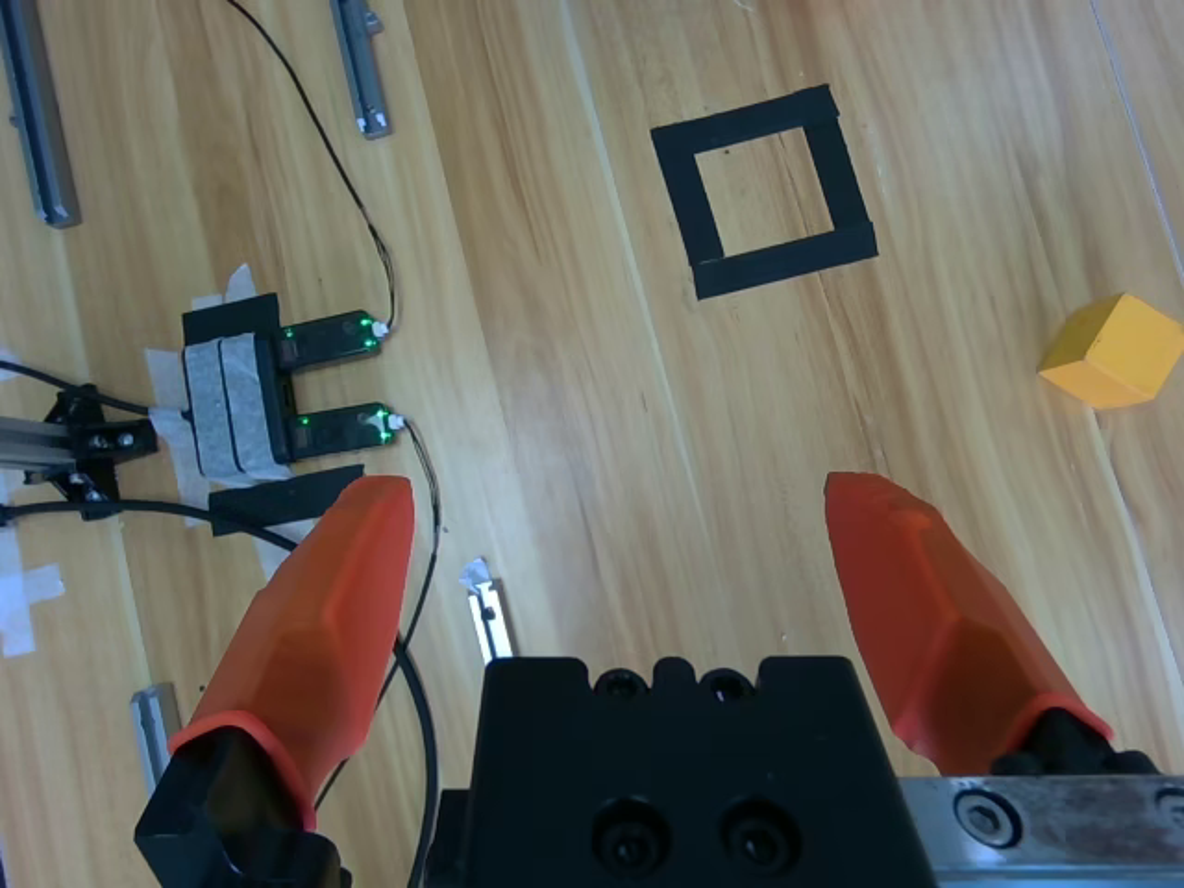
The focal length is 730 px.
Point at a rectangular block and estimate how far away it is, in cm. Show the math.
Location: (1112, 354)
Edge pixels: (1066, 323), (1165, 382)
Span in the image = √((1165 − 1066)² + (382 − 323)²) = 115 px
Actual span ≈ 5.4 cm
Distance = focal length × actual span / span in the image = 730 × 5.4 / 115 = 34.3 cm
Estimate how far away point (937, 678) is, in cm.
10.6
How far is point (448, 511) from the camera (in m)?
0.396
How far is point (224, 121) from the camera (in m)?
0.415
